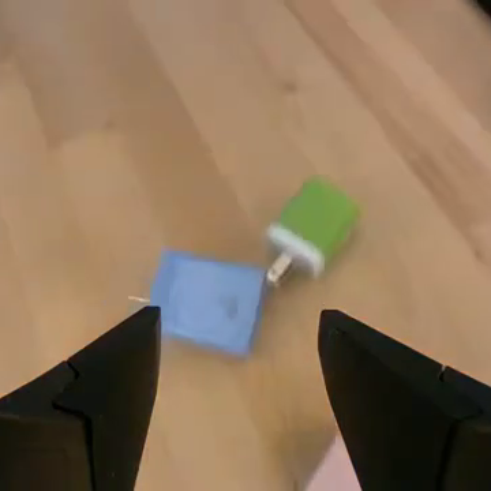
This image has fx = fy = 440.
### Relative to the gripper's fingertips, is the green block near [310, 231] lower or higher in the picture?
higher

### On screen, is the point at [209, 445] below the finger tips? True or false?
true

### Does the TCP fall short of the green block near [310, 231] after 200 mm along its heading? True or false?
false

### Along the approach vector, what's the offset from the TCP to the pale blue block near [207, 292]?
approx. 107 mm

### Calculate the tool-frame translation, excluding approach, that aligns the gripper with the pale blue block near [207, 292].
5 mm to the left, 41 mm down

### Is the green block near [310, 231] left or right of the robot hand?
right

